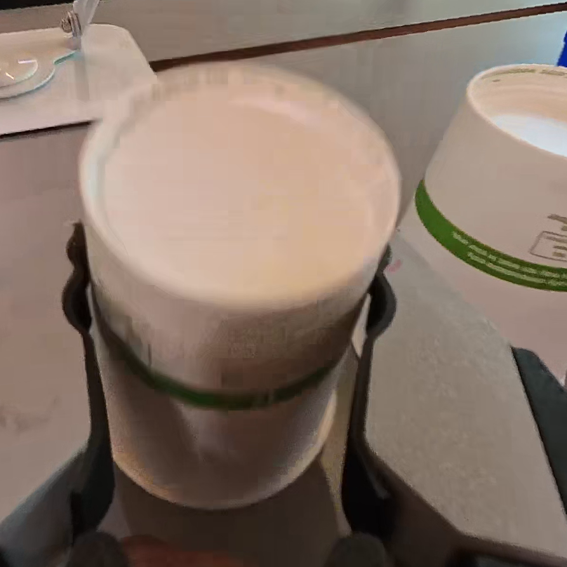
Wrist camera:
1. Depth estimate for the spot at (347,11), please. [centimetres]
51.7 cm
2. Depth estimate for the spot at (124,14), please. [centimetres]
47.1 cm
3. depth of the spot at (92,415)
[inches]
2.9 in
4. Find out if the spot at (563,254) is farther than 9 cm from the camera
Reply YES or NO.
YES
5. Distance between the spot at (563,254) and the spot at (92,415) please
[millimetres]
138 mm
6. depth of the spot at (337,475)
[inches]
7.4 in
